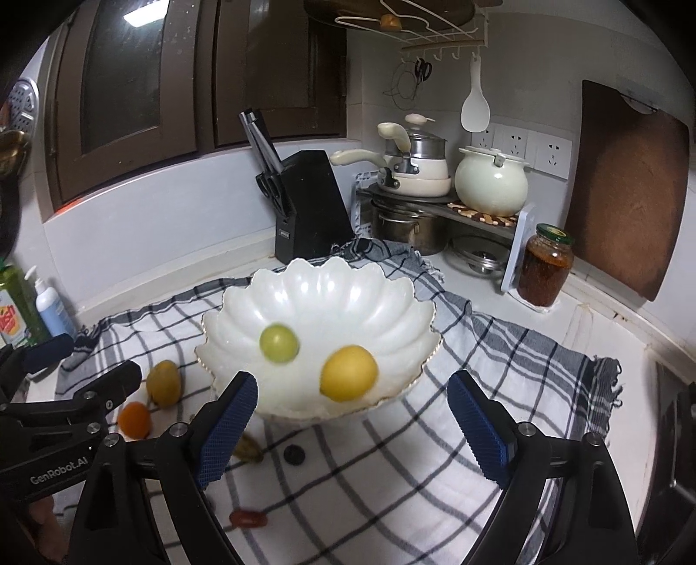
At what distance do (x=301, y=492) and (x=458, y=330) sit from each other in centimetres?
30.1

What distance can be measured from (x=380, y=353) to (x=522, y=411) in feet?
0.657

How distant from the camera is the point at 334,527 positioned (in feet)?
0.551

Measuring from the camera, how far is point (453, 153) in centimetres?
58.1

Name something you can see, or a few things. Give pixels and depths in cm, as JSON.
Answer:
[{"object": "yellow mango", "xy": [163, 383], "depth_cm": 25.0}, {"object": "white scalloped bowl", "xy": [331, 287], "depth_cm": 41.6}, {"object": "yellow fruit", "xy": [348, 379], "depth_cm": 26.2}, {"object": "green fruit", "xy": [279, 342], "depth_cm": 31.1}]

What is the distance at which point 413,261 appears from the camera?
0.554 meters

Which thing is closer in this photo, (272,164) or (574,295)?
(272,164)

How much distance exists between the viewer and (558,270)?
0.375 m

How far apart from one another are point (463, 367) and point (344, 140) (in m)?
0.624

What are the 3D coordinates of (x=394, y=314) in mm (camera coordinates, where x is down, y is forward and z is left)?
(22, 372, -59)

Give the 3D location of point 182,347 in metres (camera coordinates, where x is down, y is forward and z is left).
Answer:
(0.074, 0.346, 0.258)

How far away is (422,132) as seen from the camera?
49.0 centimetres

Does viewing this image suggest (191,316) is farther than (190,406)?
Yes

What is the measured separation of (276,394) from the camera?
0.928ft

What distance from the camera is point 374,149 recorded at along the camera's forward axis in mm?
643

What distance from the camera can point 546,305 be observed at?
423 millimetres

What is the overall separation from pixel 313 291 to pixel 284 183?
0.203 metres

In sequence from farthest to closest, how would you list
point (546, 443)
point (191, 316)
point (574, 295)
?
1. point (574, 295)
2. point (191, 316)
3. point (546, 443)
